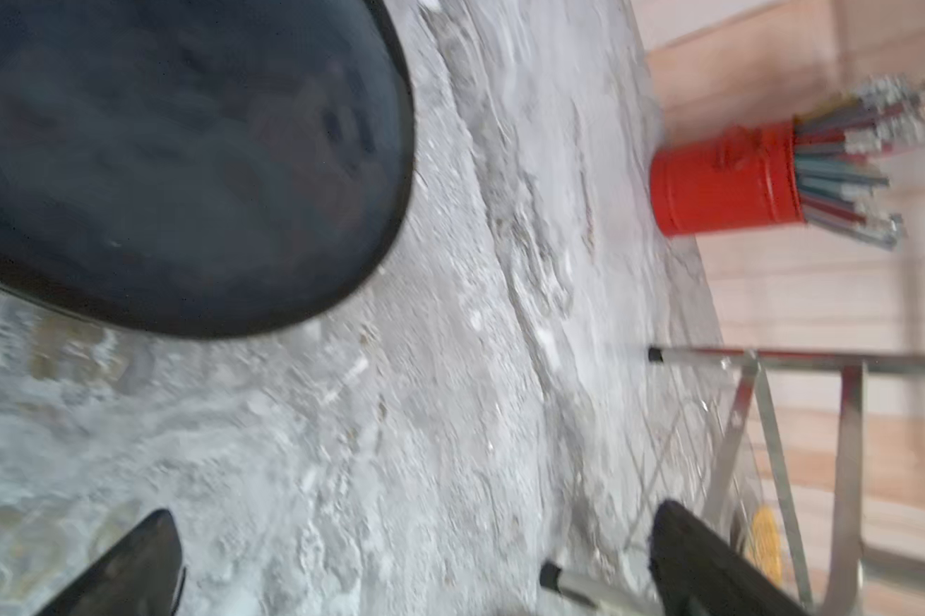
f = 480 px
| the glossy black plate at pixel column 77, row 51 horizontal offset from tool tip | Left: 10.2 centimeters |
| Cam view up-or-down from the gripper axis for the glossy black plate at pixel column 77, row 51 | Up |
| forward distance from fingertips along the gripper's pointing direction to the glossy black plate at pixel column 77, row 51 | 9.9 centimeters |
